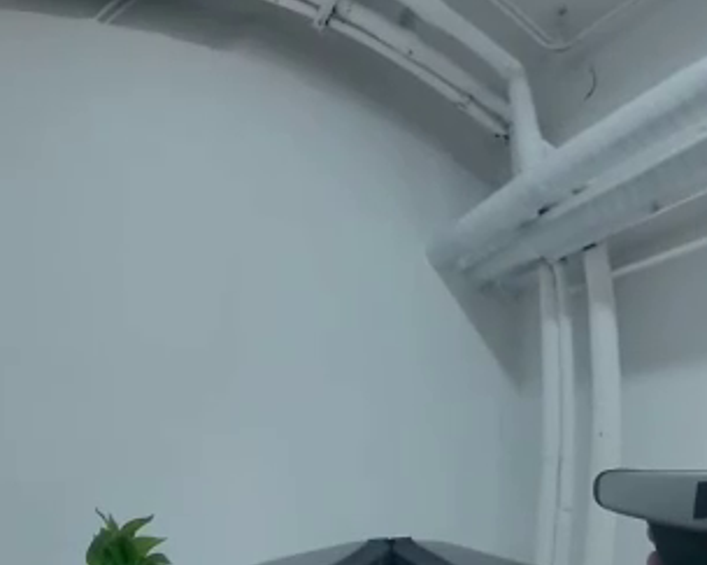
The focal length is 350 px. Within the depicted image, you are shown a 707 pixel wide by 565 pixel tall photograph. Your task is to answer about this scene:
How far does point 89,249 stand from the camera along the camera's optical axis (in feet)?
2.895

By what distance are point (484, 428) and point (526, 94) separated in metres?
1.326

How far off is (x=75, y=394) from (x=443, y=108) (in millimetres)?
2063

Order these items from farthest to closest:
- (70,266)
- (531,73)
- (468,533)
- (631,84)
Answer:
(531,73)
(631,84)
(468,533)
(70,266)

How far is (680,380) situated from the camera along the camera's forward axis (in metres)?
0.815

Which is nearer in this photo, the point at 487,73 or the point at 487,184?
the point at 487,73

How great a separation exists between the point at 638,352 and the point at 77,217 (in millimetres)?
1811

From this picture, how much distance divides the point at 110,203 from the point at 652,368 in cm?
177.1

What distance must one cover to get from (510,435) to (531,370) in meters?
0.304

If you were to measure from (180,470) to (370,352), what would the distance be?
0.666 metres

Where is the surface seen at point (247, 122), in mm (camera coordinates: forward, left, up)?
(1280, 386, 596)

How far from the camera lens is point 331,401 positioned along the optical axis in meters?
1.003

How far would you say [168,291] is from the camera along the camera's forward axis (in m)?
0.934

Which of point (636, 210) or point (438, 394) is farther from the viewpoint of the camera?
point (438, 394)

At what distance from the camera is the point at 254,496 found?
0.802m

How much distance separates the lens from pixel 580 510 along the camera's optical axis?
2.536 feet

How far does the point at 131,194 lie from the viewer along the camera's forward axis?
0.995 meters

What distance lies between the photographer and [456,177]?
170.7 cm

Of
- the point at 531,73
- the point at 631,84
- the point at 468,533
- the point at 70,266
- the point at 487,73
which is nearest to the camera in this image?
the point at 70,266

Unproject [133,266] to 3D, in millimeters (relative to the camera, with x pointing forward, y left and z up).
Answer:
(919, 605, 67)

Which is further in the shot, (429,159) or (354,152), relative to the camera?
(429,159)

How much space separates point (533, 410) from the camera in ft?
4.245

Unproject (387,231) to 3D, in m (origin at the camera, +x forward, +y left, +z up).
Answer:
(1.361, -0.126, 0.198)
